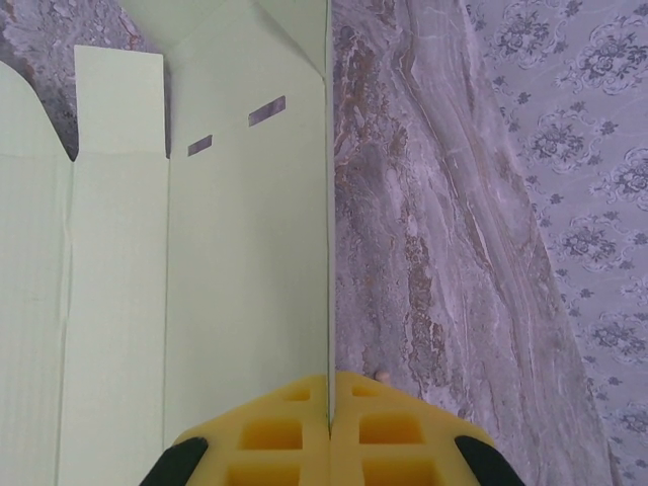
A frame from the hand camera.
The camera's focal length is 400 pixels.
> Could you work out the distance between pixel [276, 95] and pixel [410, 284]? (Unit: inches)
Roughly 8.2 inches
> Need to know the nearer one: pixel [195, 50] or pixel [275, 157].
Pixel [275, 157]
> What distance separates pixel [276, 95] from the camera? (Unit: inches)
Roughly 5.1 inches
